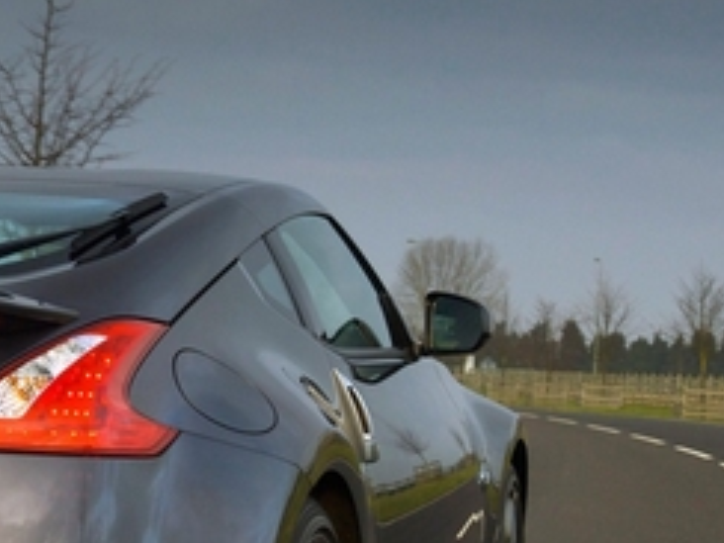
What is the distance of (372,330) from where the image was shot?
5286 mm

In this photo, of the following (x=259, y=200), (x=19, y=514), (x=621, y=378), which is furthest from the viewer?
(x=621, y=378)

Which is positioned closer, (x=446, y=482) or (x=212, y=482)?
(x=212, y=482)

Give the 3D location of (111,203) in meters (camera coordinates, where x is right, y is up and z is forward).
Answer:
(-0.53, 0.15, 4.33)

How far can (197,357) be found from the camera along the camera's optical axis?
3.75 m

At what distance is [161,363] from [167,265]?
0.34 meters

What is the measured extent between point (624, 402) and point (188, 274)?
75.1 metres

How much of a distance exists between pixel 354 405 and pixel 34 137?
17331 millimetres

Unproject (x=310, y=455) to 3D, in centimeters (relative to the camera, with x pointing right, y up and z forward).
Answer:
(-10, -36, 396)

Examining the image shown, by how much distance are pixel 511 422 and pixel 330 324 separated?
185 cm

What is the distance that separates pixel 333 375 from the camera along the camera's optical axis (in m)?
4.48

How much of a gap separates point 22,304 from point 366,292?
2.08m

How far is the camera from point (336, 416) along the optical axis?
14.1 feet

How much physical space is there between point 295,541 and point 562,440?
24.2m

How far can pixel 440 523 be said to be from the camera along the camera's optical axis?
5.21m

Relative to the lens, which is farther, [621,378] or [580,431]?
[621,378]

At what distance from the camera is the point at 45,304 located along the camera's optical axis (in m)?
3.57

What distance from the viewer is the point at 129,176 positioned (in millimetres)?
4739

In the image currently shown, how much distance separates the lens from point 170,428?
3528 mm

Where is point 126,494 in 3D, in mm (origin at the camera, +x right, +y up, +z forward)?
(-394, -374, 3400)

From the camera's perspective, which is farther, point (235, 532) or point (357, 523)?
point (357, 523)

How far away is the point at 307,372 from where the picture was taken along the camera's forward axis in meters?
4.26

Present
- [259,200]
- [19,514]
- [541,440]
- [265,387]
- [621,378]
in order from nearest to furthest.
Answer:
[19,514] → [265,387] → [259,200] → [541,440] → [621,378]
